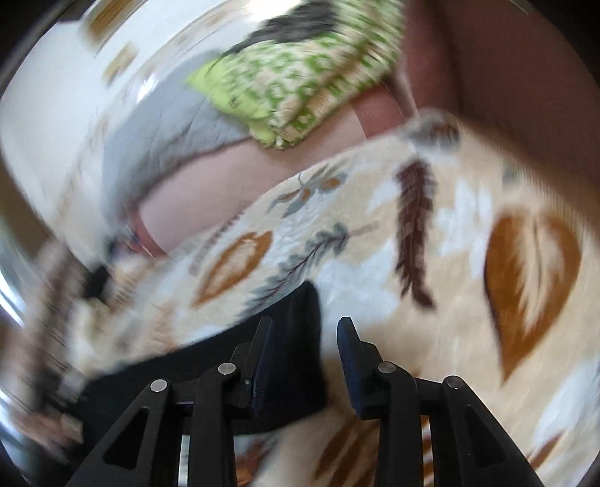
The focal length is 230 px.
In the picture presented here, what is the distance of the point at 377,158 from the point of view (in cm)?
34.0

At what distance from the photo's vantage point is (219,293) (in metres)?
0.317

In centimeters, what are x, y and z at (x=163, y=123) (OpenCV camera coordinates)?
(-32.7, -33.6, 39.9)

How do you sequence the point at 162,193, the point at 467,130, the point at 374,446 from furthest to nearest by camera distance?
the point at 162,193
the point at 467,130
the point at 374,446

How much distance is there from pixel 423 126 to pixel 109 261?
1.082m

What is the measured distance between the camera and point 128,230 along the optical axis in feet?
1.989

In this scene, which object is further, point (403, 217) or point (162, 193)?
point (162, 193)

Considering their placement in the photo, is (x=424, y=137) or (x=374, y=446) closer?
(x=374, y=446)

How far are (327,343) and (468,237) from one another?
16.7 centimetres

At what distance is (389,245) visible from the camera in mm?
223

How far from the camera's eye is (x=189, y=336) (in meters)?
0.285

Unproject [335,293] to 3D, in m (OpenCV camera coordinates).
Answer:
(0.029, 0.024, 0.195)

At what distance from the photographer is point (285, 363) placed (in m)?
0.147

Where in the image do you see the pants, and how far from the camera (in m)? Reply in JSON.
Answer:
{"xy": [296, 337], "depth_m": 0.161}

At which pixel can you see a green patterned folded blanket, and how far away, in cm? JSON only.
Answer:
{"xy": [300, 71], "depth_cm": 27.9}

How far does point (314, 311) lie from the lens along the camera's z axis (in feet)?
0.602

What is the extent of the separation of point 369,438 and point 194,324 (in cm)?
26.8

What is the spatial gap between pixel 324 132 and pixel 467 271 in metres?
0.376

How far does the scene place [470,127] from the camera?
281 mm
